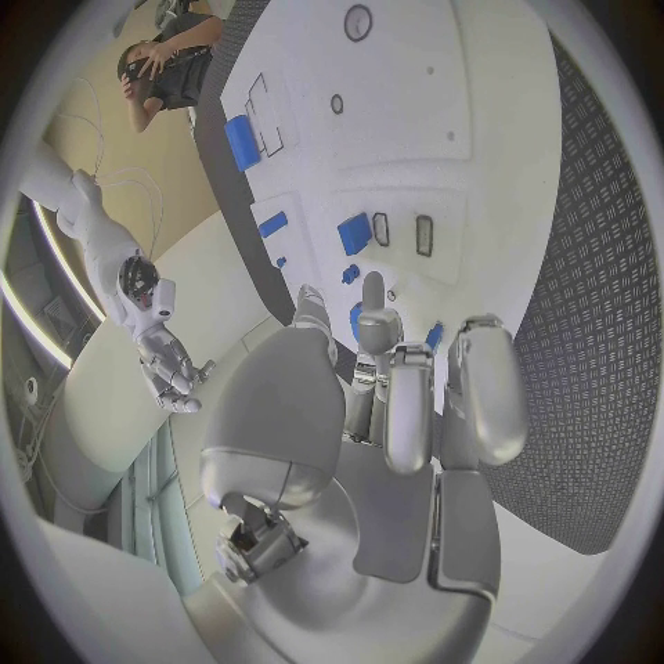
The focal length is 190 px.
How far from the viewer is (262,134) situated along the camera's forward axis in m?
0.15

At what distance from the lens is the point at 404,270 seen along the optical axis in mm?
150

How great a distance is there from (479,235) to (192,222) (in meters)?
1.68

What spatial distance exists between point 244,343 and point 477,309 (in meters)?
1.91

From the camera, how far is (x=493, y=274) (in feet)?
0.30

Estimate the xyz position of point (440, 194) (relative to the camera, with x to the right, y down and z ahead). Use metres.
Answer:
(0.063, -0.067, 0.088)

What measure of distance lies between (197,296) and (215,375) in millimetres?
596

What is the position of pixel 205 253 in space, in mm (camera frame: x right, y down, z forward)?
(-1020, -518, 1228)

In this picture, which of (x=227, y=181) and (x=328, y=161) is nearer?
(x=328, y=161)

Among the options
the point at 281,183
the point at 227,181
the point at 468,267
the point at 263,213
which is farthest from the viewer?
the point at 227,181

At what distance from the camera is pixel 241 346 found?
5.697ft

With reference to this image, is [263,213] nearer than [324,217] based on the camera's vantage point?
No

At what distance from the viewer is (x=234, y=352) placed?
1660 mm

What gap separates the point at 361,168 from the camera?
119 millimetres

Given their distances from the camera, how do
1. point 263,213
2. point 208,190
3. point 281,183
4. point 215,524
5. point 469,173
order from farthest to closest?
point 208,190 > point 215,524 > point 263,213 > point 281,183 > point 469,173

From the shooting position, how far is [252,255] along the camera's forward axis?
49.7cm

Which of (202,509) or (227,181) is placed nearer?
(227,181)

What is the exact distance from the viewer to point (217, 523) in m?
0.78

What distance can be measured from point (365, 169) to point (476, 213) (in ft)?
0.27

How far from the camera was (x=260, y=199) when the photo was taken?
0.884 ft

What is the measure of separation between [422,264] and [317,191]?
0.12 m

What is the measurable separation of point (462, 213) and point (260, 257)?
18.33 inches

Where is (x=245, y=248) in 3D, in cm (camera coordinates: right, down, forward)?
(-27.4, -21.6, 51.8)
